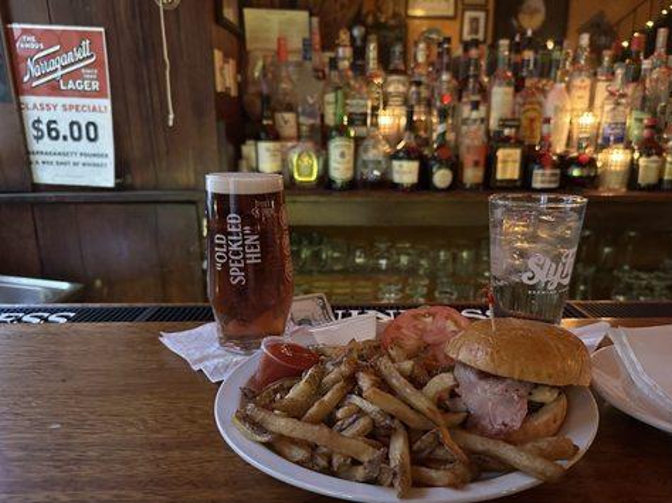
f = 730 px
I need the depth offset of the pint glass of beer seen at 247,258 relative to the pile of french fries seen at 384,424, please. Tell me briefly.
Answer:
173 mm.
What's the distance to the hamburger from the camera position? Tell me briefly.
Answer:
Roughly 531 mm from the viewpoint.
distance from the pile of french fries seen at 384,424 to the surface at 350,449? Tell me briefly.
Answer:
Close to 40 mm.
Range to the white plate seen at 386,495? Tell me briefly.
Answer:
469 mm.
